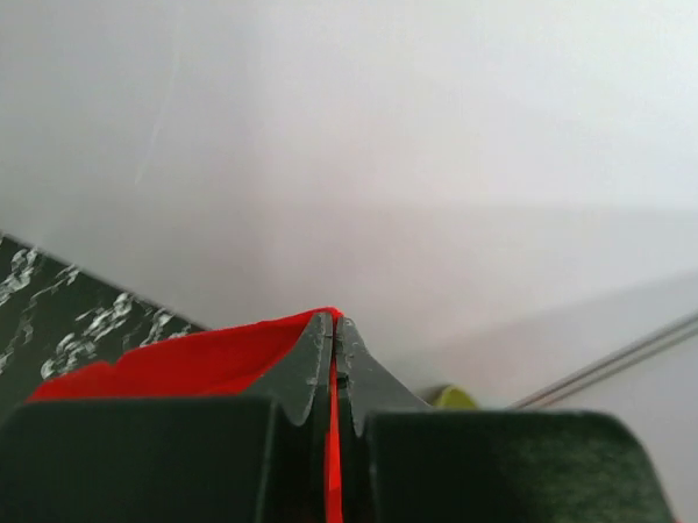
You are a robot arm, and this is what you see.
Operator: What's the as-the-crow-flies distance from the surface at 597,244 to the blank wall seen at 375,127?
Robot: 0.434m
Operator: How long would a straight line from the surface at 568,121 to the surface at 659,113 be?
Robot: 0.119m
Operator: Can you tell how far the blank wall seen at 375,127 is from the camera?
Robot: 0.611m
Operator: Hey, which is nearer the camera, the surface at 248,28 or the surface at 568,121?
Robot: the surface at 248,28
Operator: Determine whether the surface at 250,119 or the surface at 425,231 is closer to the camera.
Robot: the surface at 250,119
